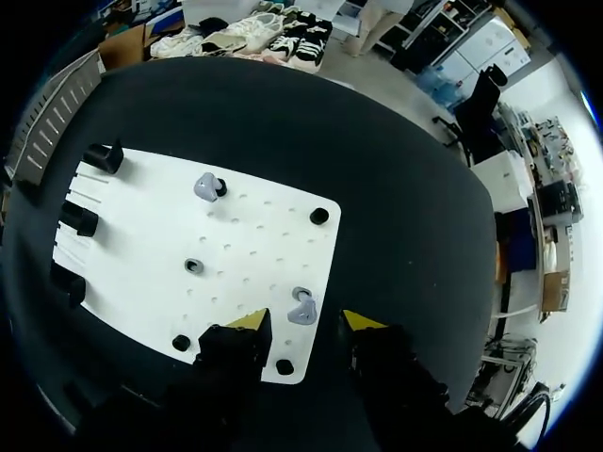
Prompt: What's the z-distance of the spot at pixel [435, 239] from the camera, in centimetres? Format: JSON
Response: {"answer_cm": 20.6}

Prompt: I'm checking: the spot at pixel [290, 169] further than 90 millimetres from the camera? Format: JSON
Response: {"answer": true}

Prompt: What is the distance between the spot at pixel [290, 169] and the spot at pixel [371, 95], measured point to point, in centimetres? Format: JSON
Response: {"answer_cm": 175.1}

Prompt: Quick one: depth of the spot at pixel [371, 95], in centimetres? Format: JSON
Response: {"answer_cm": 133.8}

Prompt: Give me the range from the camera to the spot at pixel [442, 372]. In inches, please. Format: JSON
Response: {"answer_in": 7.3}

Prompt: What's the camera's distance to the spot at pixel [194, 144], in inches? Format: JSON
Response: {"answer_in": 5.8}

